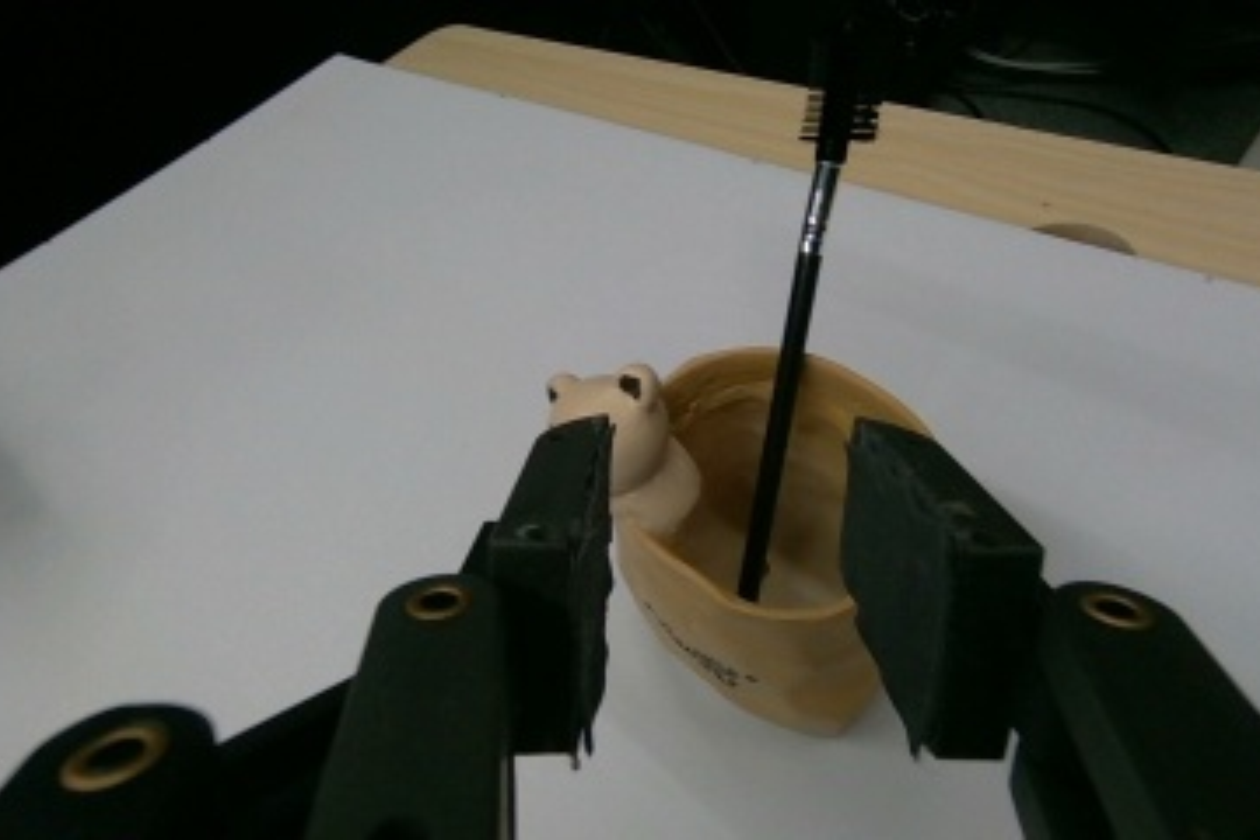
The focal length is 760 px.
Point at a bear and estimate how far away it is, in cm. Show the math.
Pixel: (652, 470)
Edges: (593, 378), (663, 535)
Span in pixels = sqrt((663 - 593)^2 + (535 - 378)^2) = 172 px
True span: about 3.8 cm
Depth = focal length * true span / span in pixels = 760 * 3.8 / 172 = 16.8 cm
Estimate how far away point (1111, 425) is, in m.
0.239
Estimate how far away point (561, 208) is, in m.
0.387
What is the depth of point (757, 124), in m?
0.432
